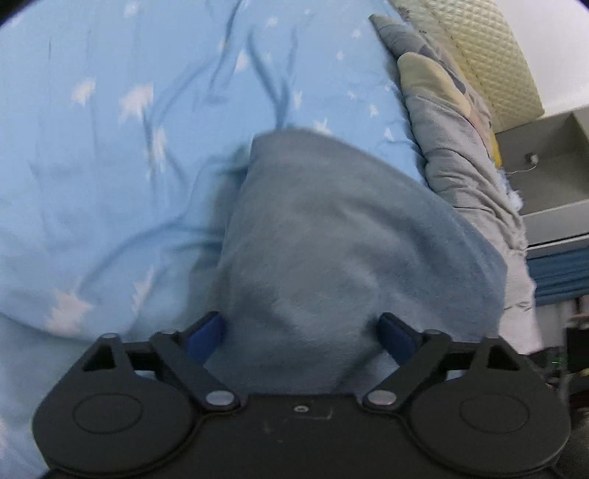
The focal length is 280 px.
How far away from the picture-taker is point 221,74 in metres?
0.206

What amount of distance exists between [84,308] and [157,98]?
0.159m

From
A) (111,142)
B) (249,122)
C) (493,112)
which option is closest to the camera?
(111,142)

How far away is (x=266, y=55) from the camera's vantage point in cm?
24.9

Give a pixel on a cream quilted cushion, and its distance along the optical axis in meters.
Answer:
(490, 55), 0.885 meters

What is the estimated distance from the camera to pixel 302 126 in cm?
26.2

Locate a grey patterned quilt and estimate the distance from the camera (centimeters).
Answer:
(453, 147), 39.3 centimeters

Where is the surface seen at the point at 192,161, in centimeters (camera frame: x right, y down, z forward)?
(-8.2, -6.6, 18.0)

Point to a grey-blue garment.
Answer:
(350, 228)

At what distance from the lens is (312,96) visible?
0.933 ft

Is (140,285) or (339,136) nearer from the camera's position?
(140,285)

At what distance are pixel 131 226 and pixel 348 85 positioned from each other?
1.152ft

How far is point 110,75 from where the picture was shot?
13.6 centimetres

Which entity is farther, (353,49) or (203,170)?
(353,49)

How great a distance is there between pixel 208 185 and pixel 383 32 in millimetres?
678

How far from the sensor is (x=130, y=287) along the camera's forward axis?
14.0 cm

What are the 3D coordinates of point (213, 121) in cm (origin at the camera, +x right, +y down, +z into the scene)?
(-7.4, -10.6, 19.6)

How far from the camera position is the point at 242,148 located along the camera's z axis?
0.211m

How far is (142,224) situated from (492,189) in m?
0.516

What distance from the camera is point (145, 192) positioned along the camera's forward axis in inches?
6.09
